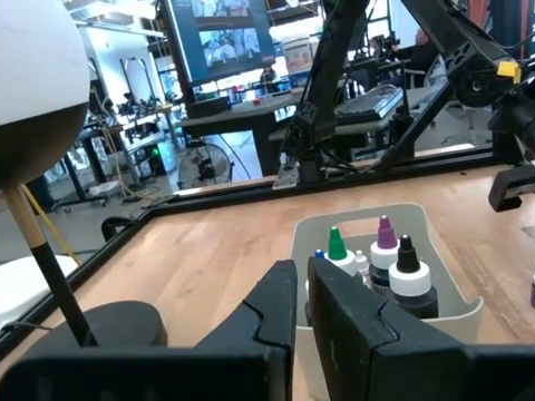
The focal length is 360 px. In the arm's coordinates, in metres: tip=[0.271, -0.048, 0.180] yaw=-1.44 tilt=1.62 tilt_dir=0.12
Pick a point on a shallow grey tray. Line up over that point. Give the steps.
Shallow grey tray: at (458, 321)
Where the gripper would land: below the image
Gap right in the image: about 0.094 m
Gap up in the image: about 0.094 m
Image right, in the arm's axes = (cos(yaw), sin(yaw)) = (cos(-1.44), sin(-1.44)) = (0.130, -0.991)
Image up, in the arm's axes = (-sin(yaw), cos(yaw)) = (0.991, 0.130)
Move = gap right * image right + gap up * image up = 0.094 * (0.130, -0.991) + 0.094 * (0.991, 0.130) = (0.105, -0.081) m
Goal = tip + move = (0.271, -0.048) + (0.105, -0.081) = (0.376, -0.129) m
Distance to move = sqrt(0.105^2 + (-0.081)^2) = 0.133 m
Already lined up (within 0.02 m)? 0.133 >= 0.02, so no
